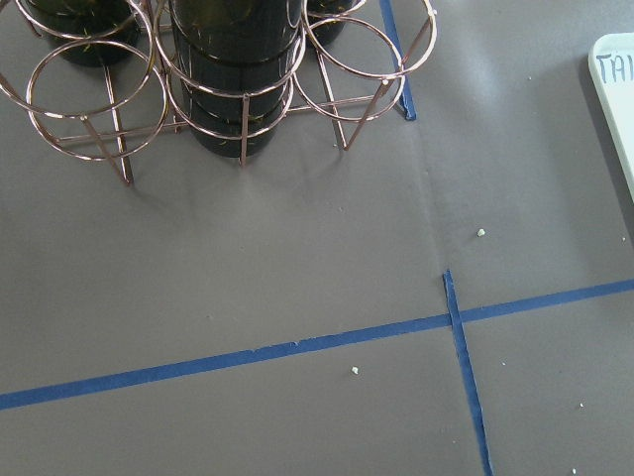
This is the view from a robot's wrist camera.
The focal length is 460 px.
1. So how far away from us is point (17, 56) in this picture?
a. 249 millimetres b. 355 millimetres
b. 355 millimetres
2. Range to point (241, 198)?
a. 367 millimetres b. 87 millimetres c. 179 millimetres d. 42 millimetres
a. 367 millimetres
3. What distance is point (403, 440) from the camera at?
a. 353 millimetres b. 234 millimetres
a. 353 millimetres
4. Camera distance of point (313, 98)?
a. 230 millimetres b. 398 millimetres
b. 398 millimetres
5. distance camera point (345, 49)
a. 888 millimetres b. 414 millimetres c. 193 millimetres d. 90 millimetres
b. 414 millimetres
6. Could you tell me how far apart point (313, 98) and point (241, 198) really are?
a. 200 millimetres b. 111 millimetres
b. 111 millimetres
